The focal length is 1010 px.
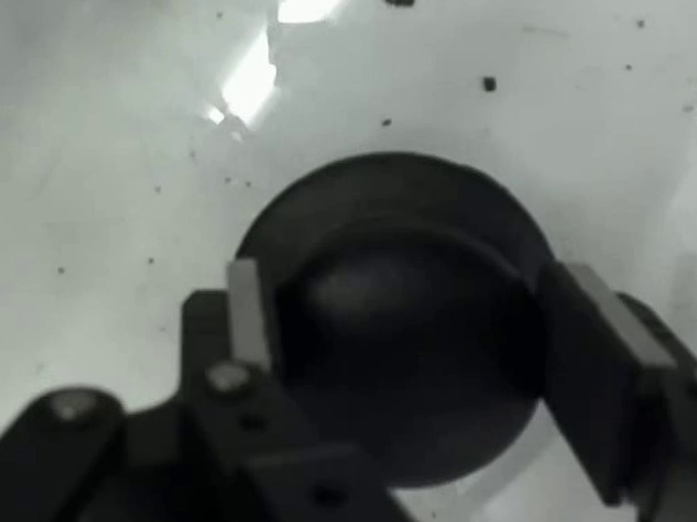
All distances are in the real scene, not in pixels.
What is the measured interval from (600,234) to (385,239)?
80 millimetres

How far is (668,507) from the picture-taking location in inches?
5.01

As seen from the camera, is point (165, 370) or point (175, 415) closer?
point (175, 415)

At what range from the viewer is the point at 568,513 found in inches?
9.79

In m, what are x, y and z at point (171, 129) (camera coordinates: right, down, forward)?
(-0.039, -0.029, 0.220)

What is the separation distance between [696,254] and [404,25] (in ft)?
0.266

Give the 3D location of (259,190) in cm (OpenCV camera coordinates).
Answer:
(-2.0, -1.6, 22.5)

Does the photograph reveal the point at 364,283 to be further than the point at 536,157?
No

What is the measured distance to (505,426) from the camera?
174 mm

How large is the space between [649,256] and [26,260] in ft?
0.458

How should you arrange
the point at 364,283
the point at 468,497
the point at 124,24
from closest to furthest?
1. the point at 364,283
2. the point at 124,24
3. the point at 468,497

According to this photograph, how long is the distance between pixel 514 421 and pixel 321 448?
7.4 centimetres

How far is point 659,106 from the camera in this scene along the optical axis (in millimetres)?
222

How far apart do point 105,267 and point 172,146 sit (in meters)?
0.032

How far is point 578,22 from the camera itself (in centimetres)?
21.7

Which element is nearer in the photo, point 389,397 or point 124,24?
point 389,397

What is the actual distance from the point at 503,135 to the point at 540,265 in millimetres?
53

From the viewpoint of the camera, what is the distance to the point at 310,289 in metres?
0.168

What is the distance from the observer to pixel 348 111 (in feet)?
0.726

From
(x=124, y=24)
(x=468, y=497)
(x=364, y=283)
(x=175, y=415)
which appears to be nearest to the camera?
(x=175, y=415)

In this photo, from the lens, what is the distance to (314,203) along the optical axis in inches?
7.12

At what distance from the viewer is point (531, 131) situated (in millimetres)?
224

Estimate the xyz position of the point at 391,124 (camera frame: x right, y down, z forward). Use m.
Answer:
(0.009, -0.030, 0.222)
